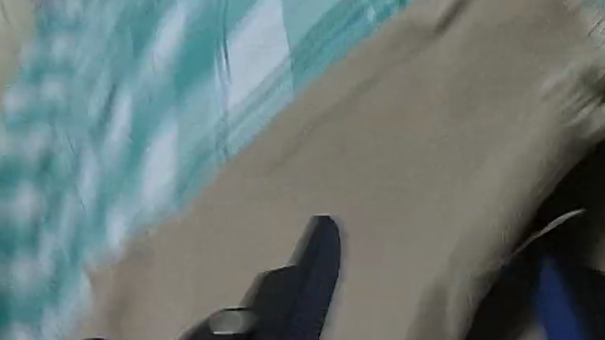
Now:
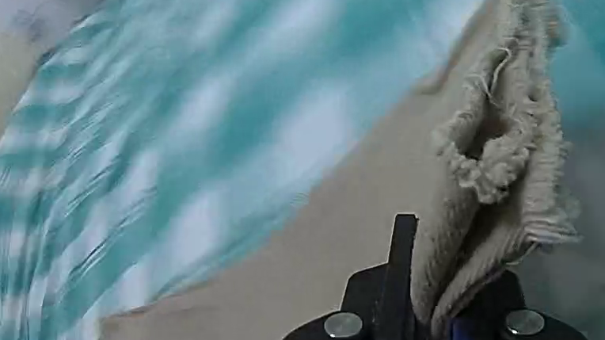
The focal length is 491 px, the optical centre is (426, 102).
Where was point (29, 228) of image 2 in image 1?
[37, 186]
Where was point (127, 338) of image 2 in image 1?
[107, 290]
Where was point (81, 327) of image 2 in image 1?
[78, 281]
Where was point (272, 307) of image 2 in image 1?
[215, 253]
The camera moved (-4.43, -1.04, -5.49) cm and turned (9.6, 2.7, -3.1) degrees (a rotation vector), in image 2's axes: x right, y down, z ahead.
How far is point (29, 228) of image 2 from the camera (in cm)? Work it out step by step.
In image 1: (37, 186)
Lens distortion: too large to triangulate
Depth by eye ~ 86.0 cm
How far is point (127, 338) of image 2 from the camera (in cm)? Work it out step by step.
In image 1: (107, 290)
Lens distortion: too large to triangulate
Depth by eye ~ 40.5 cm
